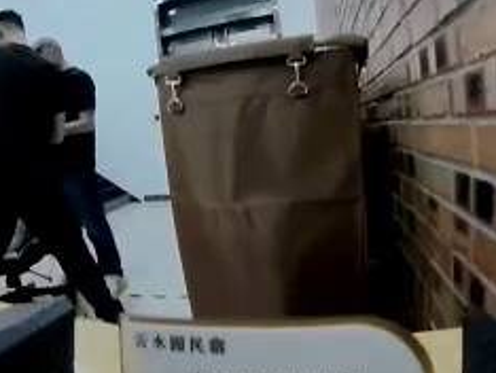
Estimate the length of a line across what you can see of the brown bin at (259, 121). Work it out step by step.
Physical span ≈ 35.4 cm
Edge pixels: (171, 178), (362, 176)
Span in pixels = √((362 - 171)² + (178 - 176)²) = 191 px
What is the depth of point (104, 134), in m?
4.805
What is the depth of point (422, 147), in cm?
51.5
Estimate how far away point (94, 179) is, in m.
1.842
